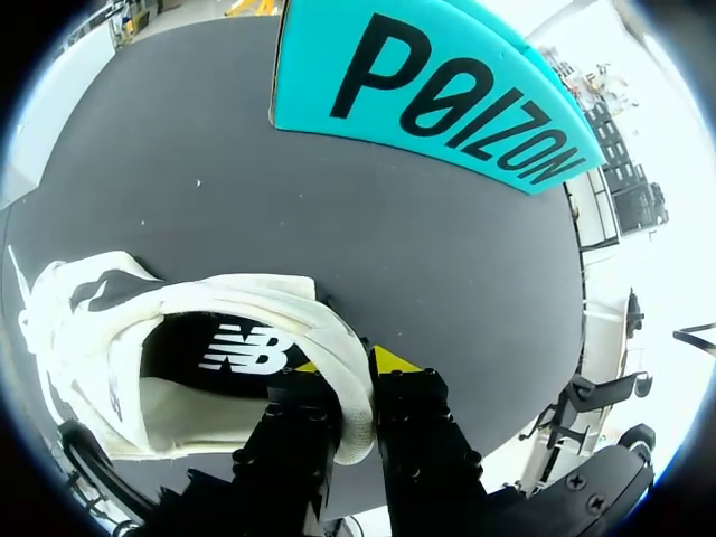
camera to the spot at pixel column 402, row 139 distance pls
A) 9.5 cm
B) 20.7 cm

B) 20.7 cm

what depth is the spot at pixel column 160, row 197 at
A) 21.7 cm
B) 14.1 cm
C) 9.2 cm

B) 14.1 cm

I'm wondering how far the spot at pixel column 253, row 253 is from the spot at pixel column 160, row 197.
A) 10.3 cm
B) 22.0 cm
C) 4.9 cm
D) 46.9 cm

A) 10.3 cm

Given the spot at pixel column 483, row 387 and the spot at pixel column 253, row 253, return the one closer to the camera.
A) the spot at pixel column 253, row 253
B) the spot at pixel column 483, row 387

A) the spot at pixel column 253, row 253

